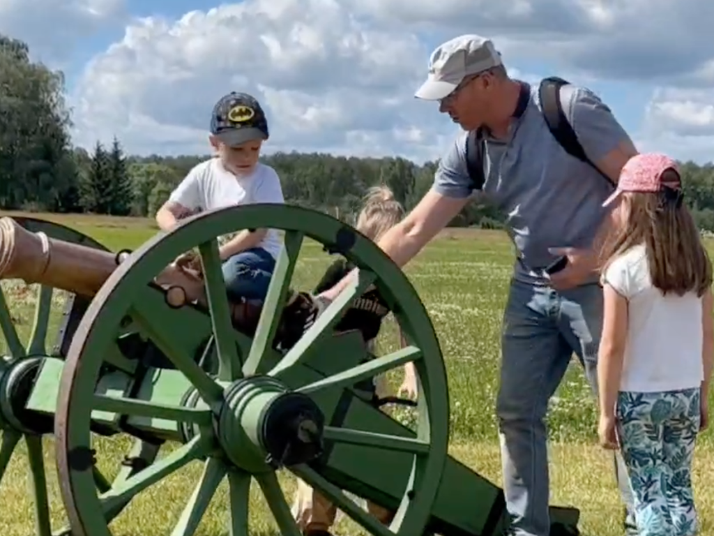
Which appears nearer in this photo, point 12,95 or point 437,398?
point 437,398

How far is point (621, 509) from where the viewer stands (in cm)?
672

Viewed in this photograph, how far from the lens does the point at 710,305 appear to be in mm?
4891

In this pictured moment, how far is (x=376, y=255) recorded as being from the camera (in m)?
4.43

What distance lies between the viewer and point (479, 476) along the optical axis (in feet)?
16.7

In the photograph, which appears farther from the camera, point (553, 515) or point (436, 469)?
point (553, 515)

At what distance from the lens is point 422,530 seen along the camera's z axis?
4.62 m

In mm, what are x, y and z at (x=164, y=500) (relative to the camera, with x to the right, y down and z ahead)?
(-957, 1154, 6773)

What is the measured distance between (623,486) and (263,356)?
1.81m

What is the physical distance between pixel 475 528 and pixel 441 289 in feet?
78.3

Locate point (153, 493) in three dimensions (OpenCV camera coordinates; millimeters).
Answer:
(-1038, 1148, 6945)

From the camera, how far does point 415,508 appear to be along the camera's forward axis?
4.62 metres

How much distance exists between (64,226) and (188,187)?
0.72m

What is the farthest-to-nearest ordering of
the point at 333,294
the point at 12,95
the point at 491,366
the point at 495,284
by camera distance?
the point at 12,95 > the point at 495,284 > the point at 491,366 > the point at 333,294

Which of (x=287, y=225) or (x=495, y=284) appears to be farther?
(x=495, y=284)

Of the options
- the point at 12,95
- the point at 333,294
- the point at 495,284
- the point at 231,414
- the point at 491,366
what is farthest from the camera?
the point at 12,95

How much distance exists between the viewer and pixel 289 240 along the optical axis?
14.1 feet

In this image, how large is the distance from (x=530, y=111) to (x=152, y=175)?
64.2 metres

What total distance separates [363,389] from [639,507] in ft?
3.52

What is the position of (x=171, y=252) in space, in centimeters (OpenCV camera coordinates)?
(-54, -5, 398)

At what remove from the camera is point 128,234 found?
38.9 meters

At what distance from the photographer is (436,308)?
22.3 meters

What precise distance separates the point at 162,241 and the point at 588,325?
190 centimetres
